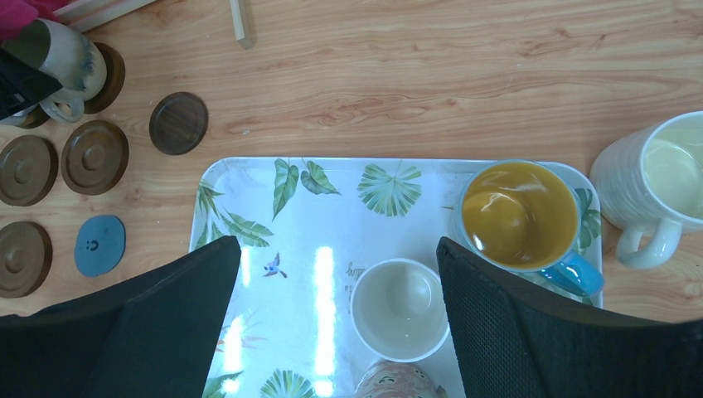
Prompt: Suppose something hits the white ribbed mug @ (662, 151) on the side opposite the blue mug @ (518, 215). Does the white ribbed mug @ (662, 151) move left or right in the image?
Response: left

Prompt: Measuring how far the white ribbed mug @ (662, 151) is from the blue mug @ (518, 215), with the tape's end hooked on the white ribbed mug @ (662, 151), which way does the tape run across the photo: right or left?
Response: left

Prompt: Measuring distance in pixels from the image's bottom edge, which of the blue mug @ (518, 215) or the white ribbed mug @ (662, 151) is closer?
Response: the blue mug

